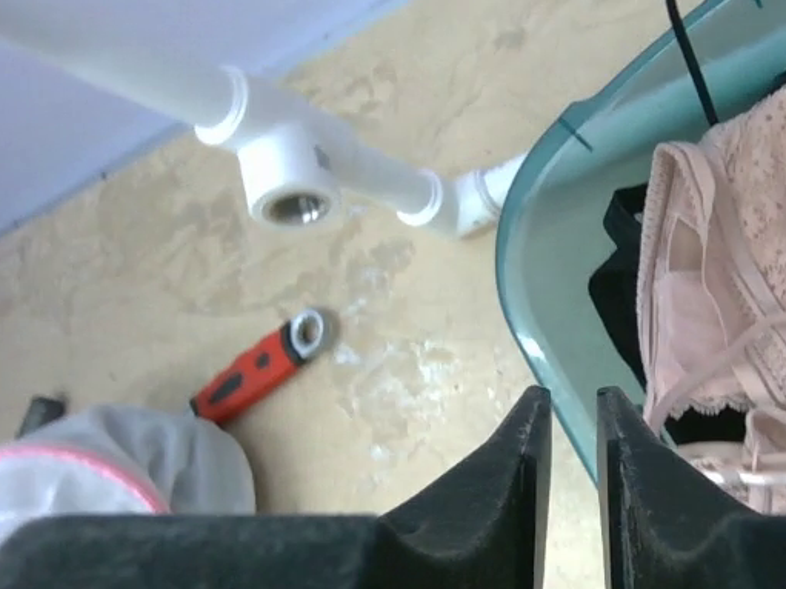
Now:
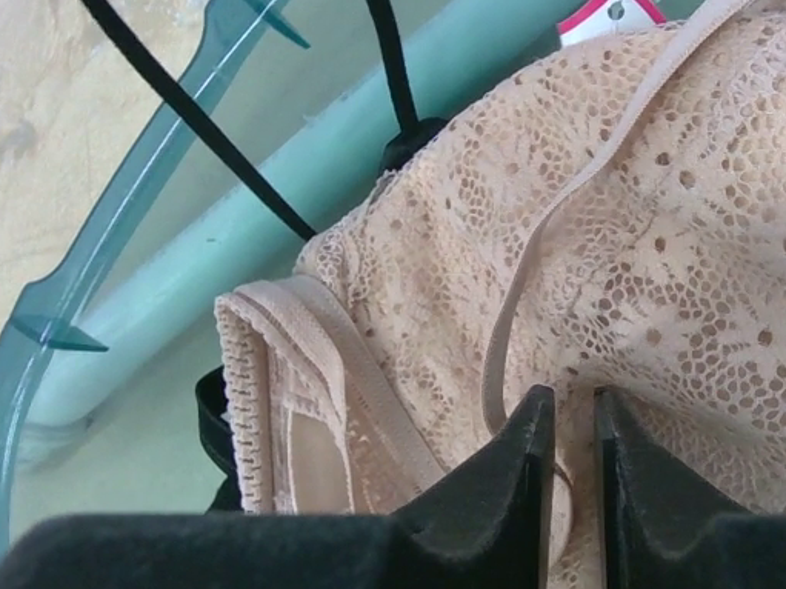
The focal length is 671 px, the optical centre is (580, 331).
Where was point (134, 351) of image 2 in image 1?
[601, 157]
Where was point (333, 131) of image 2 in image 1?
[755, 59]
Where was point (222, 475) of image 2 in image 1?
[580, 268]
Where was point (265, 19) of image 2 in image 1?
out of view
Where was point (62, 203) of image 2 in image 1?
[526, 80]
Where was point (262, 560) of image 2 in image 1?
on the gripper
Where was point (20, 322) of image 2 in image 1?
[560, 122]
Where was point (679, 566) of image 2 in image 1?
on the gripper
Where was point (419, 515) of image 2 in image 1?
on the gripper
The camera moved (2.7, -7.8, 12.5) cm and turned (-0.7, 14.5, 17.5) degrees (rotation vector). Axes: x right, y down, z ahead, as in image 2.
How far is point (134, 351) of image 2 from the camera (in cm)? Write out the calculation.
Match in image 1: (601, 157)
Lens distortion: small
Without the rotation = (601, 157) rotated by (0.7, -14.5, -17.5) degrees = (374, 170)
Shift in x = 374 - 134 = 240 px
Pixels from centre = 374 - 580 = -206 px
Depth = (focal length * move right - pixels from centre * move ahead) / shift = (671 * 2.7 - (-206) * 12.5) / 240 = (1811.7 - (-2575)) / 240 = 4386.7 / 240 = 18.3 cm
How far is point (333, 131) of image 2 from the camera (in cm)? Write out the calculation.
Match in image 1: (755, 59)
Lens distortion: small
Without the rotation = (755, 59) rotated by (0.7, -14.5, -17.5) degrees = (495, 40)
Shift in x = 495 - 333 = 162 px
Pixels from centre = 495 - 580 = -85 px
Depth = (focal length * move right - pixels from centre * move ahead) / shift = (671 * 2.7 - (-85) * 12.5) / 162 = (1811.7 - (-1062.5)) / 162 = 2874.2 / 162 = 17.7 cm
